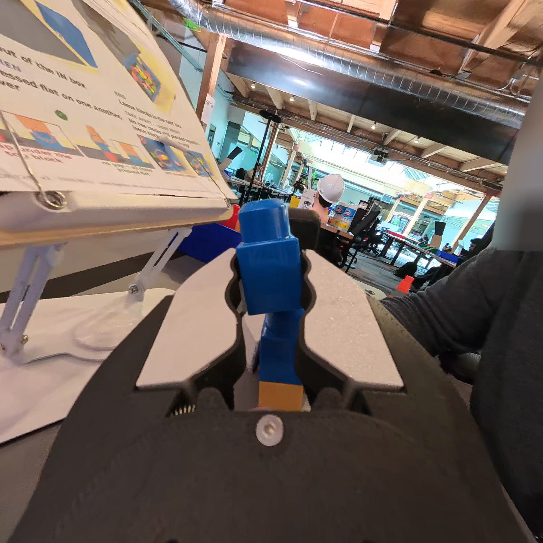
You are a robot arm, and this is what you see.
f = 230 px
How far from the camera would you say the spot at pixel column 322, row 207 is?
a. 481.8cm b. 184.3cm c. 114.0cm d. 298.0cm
b. 184.3cm
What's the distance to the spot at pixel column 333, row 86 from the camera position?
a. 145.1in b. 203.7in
a. 145.1in
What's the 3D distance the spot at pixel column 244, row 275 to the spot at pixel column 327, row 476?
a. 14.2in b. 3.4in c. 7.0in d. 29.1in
b. 3.4in
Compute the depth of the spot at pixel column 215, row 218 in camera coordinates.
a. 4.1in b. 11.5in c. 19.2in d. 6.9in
b. 11.5in
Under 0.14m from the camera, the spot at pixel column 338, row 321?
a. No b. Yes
b. Yes
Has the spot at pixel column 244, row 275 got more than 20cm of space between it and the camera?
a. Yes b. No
b. No
